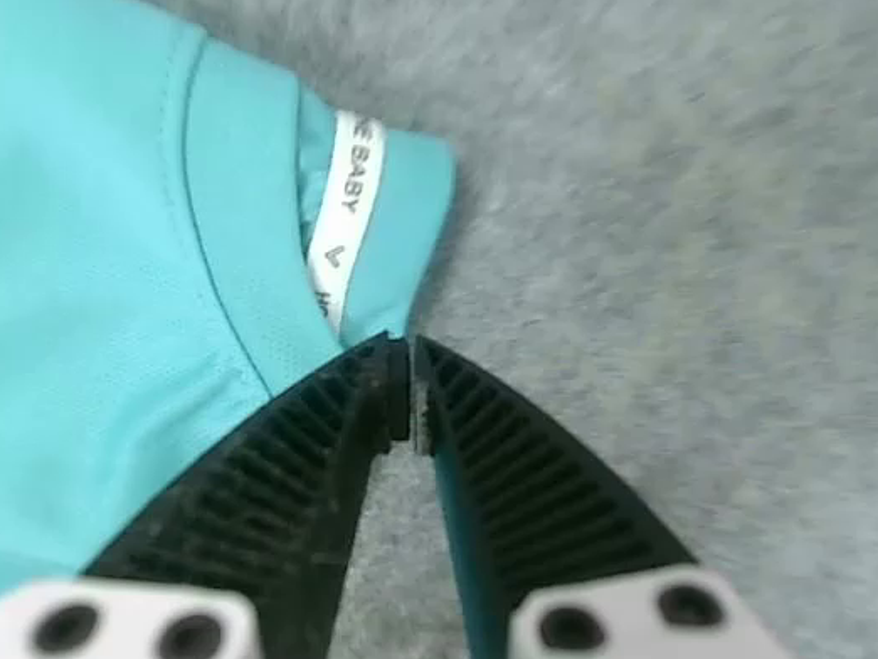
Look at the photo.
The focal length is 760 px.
* **the label end-to-end length:** 41 millimetres
* **required jaw opening for the label:** 11 millimetres
* **distance camera to the label:** 158 millimetres
